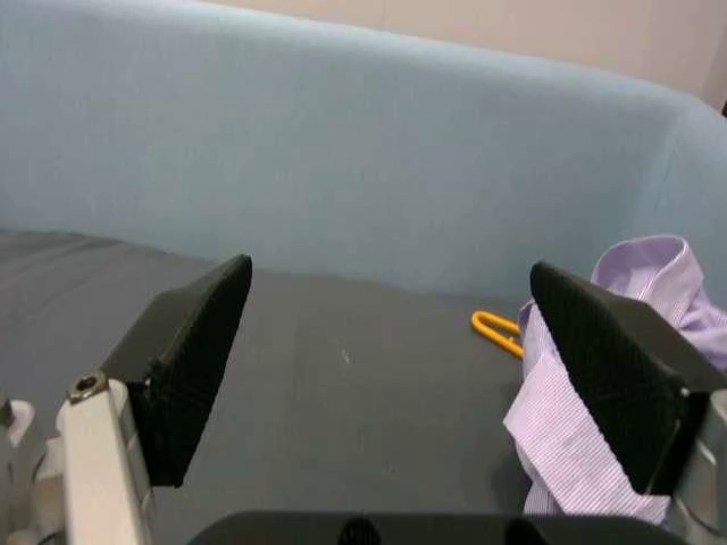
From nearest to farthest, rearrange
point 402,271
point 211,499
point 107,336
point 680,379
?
point 680,379, point 211,499, point 107,336, point 402,271

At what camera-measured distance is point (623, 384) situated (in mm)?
91

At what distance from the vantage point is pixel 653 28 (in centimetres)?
72.5

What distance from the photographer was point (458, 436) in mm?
406

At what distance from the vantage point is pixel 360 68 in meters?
0.604

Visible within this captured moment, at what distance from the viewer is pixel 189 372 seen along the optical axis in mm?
88

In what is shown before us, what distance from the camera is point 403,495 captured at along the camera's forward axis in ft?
1.126

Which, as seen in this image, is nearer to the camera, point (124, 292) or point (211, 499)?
point (211, 499)

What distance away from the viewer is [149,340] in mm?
86

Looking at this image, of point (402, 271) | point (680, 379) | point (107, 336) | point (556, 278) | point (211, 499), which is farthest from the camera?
point (402, 271)

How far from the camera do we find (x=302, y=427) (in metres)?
0.386

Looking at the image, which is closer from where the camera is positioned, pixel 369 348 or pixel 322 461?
pixel 322 461

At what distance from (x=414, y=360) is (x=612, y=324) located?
1.365 feet

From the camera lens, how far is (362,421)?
403 mm

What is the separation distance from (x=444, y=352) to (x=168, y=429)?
1.571 ft

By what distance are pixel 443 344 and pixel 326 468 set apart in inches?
9.97

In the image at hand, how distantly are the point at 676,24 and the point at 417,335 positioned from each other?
28.12 inches

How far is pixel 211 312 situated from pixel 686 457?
11.5cm

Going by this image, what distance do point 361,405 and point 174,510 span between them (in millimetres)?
198

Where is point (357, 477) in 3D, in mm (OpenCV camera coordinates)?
(-3, 145, 351)

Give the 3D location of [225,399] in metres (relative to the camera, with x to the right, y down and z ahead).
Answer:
(-0.149, 0.103, 0.406)

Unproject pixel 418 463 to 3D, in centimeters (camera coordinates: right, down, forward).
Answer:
(5.9, 14.4, 37.1)

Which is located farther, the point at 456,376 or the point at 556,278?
the point at 456,376
